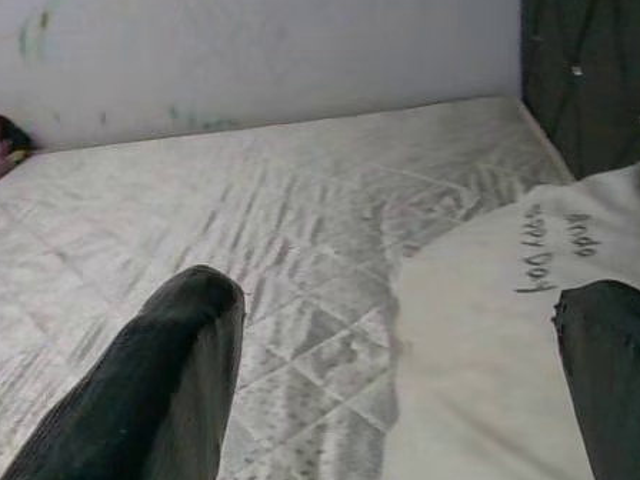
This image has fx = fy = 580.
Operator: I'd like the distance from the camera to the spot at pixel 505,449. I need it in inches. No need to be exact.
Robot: From the lens, the spot at pixel 505,449 is about 14 in away.
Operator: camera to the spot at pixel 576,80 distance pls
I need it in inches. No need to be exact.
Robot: The z-distance from the camera to the spot at pixel 576,80 is 35 in.
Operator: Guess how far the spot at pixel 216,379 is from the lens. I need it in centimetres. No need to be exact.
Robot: The distance between the lens and the spot at pixel 216,379 is 9 cm.
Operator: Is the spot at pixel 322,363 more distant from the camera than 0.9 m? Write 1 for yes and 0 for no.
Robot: 0
